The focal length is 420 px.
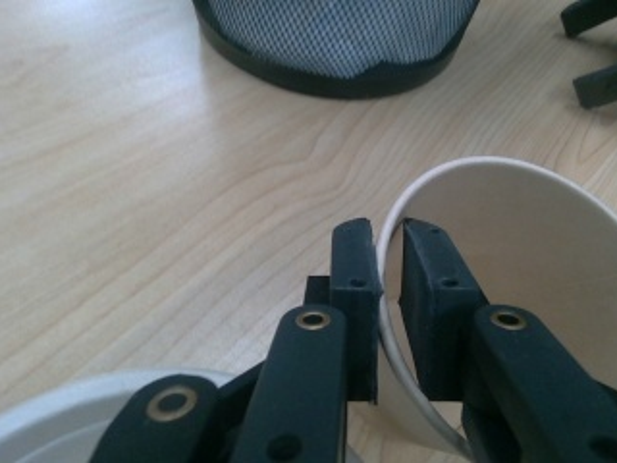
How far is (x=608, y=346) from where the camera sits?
0.113 metres

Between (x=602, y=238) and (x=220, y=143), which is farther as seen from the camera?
(x=220, y=143)

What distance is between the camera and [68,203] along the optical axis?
19.9 centimetres

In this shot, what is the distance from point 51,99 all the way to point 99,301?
0.128 metres

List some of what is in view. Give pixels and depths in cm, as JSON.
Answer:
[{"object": "white bowl", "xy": [22, 425], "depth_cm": 10.8}, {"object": "cup", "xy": [552, 290], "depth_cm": 14.5}]

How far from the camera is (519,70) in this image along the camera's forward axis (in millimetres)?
295

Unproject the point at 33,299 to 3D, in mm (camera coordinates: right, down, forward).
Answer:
(-107, 27, 173)

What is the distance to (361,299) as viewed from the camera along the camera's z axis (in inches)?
3.04

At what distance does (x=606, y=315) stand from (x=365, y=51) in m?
0.186

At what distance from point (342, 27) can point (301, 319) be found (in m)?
0.201

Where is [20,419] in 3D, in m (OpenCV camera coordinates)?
(-0.071, 0.046, 0.109)

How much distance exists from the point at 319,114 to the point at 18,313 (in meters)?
0.173

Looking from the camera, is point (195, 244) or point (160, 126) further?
point (160, 126)

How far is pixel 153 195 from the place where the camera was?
0.205m

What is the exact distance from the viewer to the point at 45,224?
0.192 metres

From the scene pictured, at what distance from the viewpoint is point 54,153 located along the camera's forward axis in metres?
0.214

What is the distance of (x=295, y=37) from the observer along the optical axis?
0.764 ft

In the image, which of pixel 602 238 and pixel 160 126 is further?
pixel 160 126
